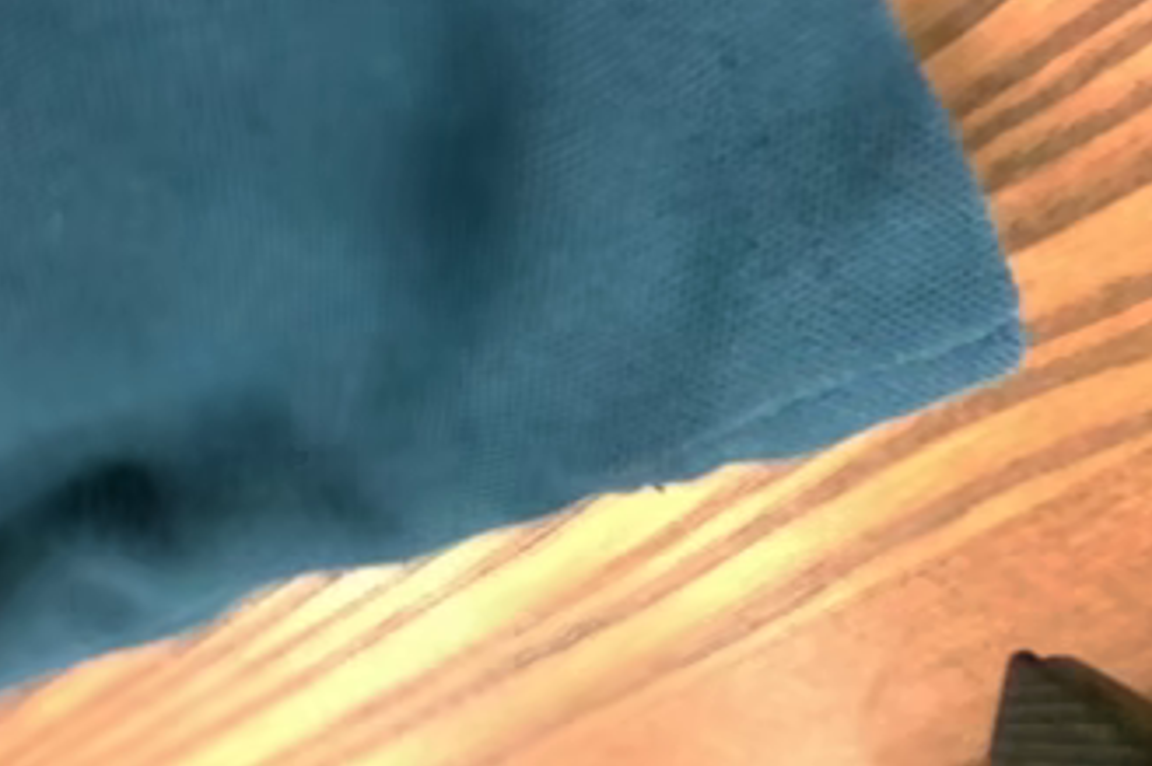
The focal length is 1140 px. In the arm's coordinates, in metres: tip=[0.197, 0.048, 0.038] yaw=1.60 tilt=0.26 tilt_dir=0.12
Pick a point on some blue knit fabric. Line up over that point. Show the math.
Blue knit fabric: at (176, 148)
Going straight down, the gripper lands at: (495, 326)
Error right in the picture ≈ -0.034 m
Error up in the picture ≈ 0.022 m
Picture right, in the arm's axes = (cos(yaw), sin(yaw)) = (cos(1.60), sin(1.60)) = (-0.029, 1.000)
Picture up, in the arm's axes = (-sin(yaw), cos(yaw)) = (-1.000, -0.029)
Move = error right · picture right + error up · picture up = -0.034 · (-0.029, 1.000) + 0.022 · (-1.000, -0.029) = (-0.021, -0.035) m
New position = tip + move = (0.197, 0.048) + (-0.021, -0.035) = (0.176, 0.013) m
Length of the move = √((-0.021)² + (-0.035)²) = 0.041 m
Lined up before the move (within 0.02 m)? 0.041 ≥ 0.02, so no
